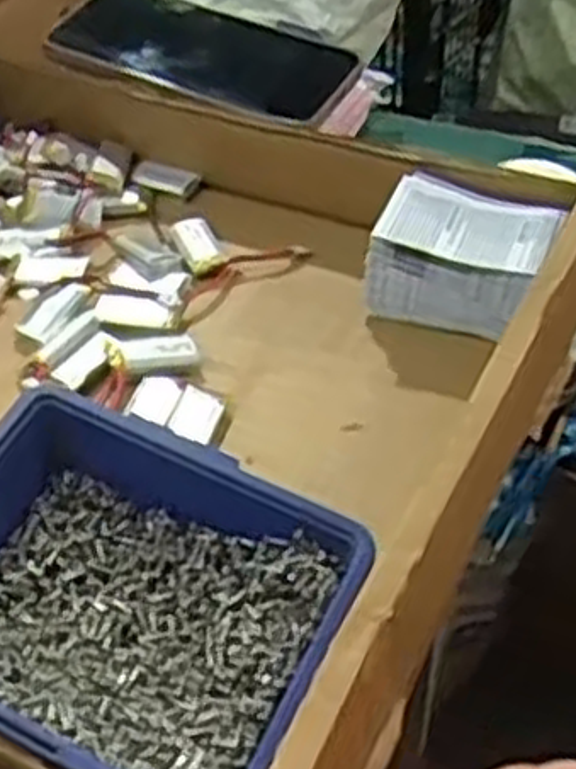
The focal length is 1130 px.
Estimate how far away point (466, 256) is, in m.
0.49
